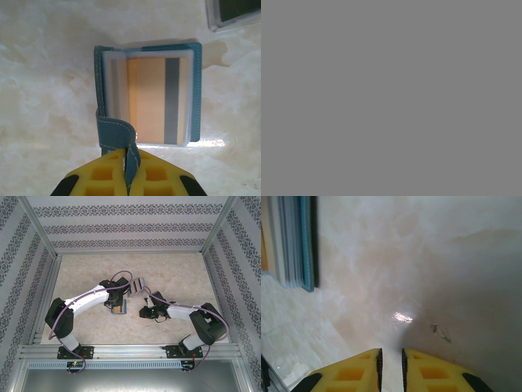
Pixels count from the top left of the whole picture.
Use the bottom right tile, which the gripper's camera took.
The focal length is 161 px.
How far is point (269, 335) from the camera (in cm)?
26.0
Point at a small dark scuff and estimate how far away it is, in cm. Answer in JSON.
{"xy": [440, 332], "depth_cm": 8.1}
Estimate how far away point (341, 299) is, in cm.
12.4
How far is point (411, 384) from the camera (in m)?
0.064
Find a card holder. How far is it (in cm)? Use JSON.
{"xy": [306, 245], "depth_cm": 12.5}
